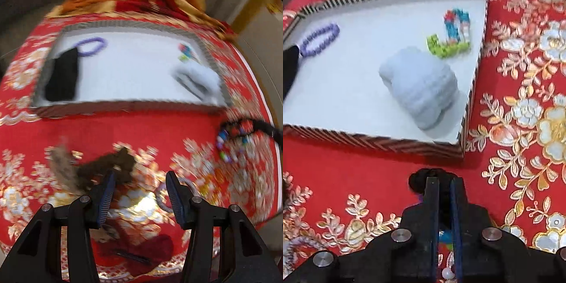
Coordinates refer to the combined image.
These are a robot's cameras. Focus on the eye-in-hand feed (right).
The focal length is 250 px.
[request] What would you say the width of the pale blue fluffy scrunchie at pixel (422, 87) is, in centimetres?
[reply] Roughly 5.1 cm
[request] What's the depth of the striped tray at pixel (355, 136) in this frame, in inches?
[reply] Roughly 8.0 in
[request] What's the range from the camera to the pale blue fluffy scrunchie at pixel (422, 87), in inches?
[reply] Roughly 7.8 in
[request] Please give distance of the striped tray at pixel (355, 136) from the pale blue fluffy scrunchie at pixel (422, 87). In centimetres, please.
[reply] Roughly 7.0 cm
